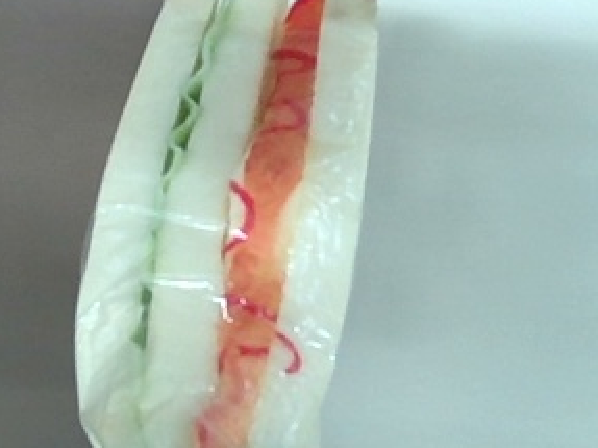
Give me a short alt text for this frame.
Plastic-wrapped sandwich, close up
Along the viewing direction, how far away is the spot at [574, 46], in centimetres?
Along the camera's viewing axis, the spot at [574, 46] is 25.7 centimetres out.
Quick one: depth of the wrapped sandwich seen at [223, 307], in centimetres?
The estimated depth of the wrapped sandwich seen at [223, 307] from the camera is 12.8 centimetres.
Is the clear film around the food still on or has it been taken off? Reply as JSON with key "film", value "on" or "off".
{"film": "on"}
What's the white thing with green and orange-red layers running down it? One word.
Sandwich
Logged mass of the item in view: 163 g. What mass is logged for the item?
The logged mass is 163 g.
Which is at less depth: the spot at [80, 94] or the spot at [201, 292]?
Of the spot at [80, 94] and the spot at [201, 292], the lower depth value goes to the spot at [201, 292].
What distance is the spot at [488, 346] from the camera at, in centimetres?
By my estimate, the spot at [488, 346] is 30.0 centimetres from the camera.
